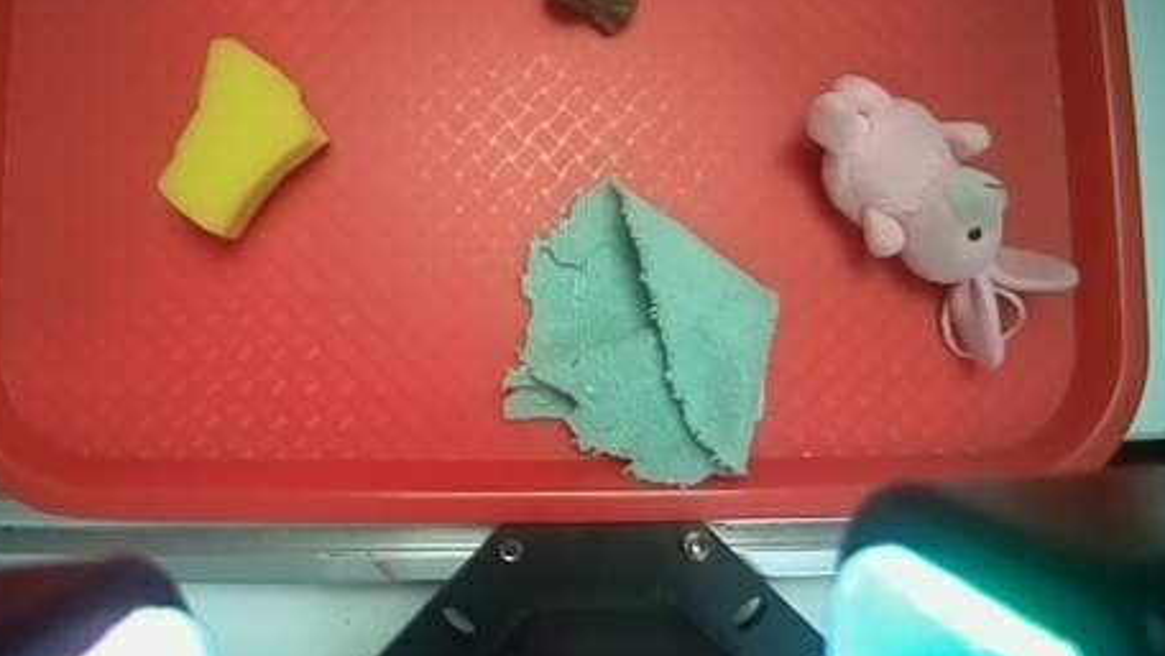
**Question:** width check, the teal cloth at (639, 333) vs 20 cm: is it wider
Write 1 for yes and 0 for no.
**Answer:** 0

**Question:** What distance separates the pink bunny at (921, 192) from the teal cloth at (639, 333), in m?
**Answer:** 0.106 m.

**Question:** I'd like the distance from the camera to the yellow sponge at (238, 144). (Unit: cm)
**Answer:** 27.0 cm.

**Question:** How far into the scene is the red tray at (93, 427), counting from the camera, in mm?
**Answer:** 297 mm.

